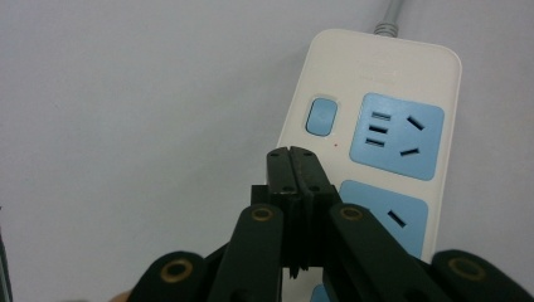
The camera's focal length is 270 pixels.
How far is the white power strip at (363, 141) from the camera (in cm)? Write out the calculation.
True span: about 7.1 cm
Opposite edges: (283, 128), (449, 156)
Apparent span = sqrt((449 - 283)^2 + (156 - 128)^2) = 168 px
Depth = focal length * true span / apparent span = 270 * 7.1 / 168 = 11.4 cm
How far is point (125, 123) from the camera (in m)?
0.176
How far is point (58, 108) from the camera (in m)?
0.187
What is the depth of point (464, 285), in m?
0.052
